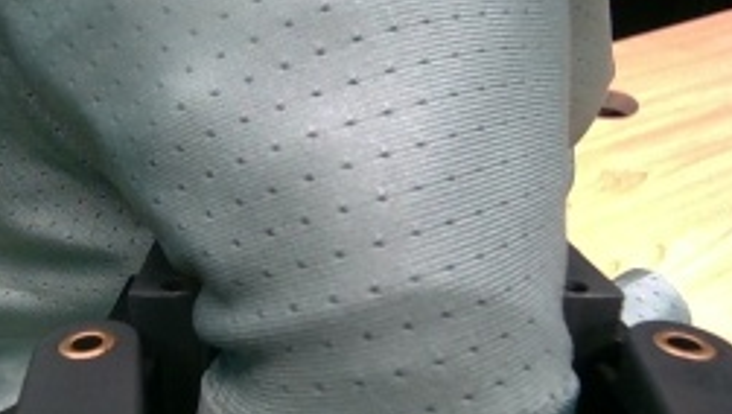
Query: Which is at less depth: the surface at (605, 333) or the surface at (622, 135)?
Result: The surface at (605, 333) is closer.
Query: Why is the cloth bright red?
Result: It isn't red; the cloth is a pale grey-green.
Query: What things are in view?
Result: A dotted grey-green cloth, black gripper parts with copper-coloured rings, and a light wooden surface are in view.
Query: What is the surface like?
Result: It's a light, wood-grained surface, seen at the right.
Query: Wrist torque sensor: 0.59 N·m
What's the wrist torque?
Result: The wrist torque reads 0.59 N·m.
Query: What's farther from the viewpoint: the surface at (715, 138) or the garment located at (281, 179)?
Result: The surface at (715, 138) is further away.
